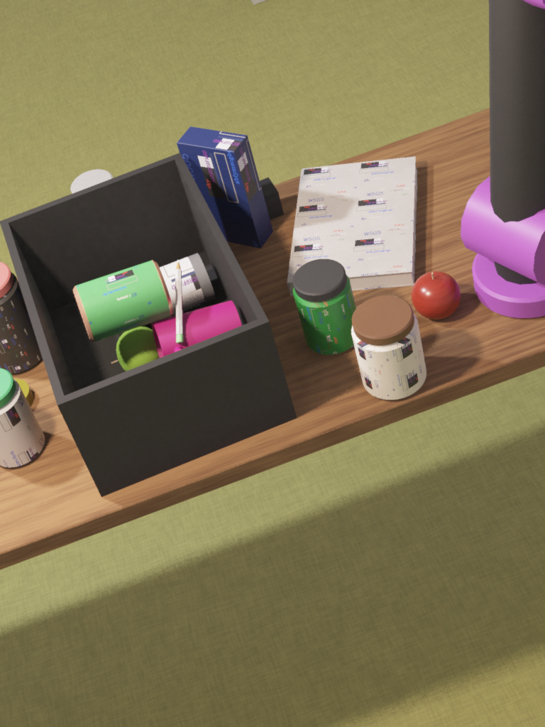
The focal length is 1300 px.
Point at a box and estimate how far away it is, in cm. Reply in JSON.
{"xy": [228, 183], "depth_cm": 178.9}
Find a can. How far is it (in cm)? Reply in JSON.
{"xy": [123, 300], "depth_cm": 159.6}
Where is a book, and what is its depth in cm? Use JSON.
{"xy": [359, 221], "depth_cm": 181.6}
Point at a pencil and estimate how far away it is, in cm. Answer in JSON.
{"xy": [179, 304], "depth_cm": 162.4}
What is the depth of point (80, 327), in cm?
181.6
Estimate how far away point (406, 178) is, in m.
1.86
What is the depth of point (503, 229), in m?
1.59
